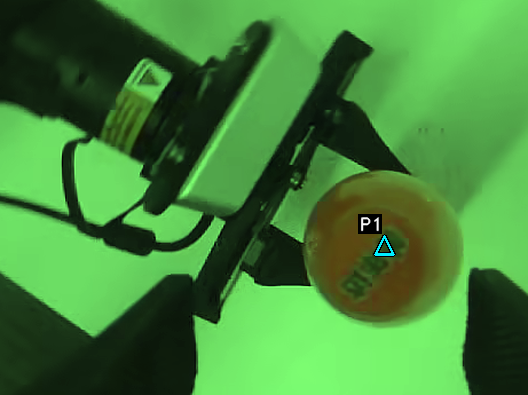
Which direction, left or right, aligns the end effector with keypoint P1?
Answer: right
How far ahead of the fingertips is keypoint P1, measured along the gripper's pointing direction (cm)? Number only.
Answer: 3.4
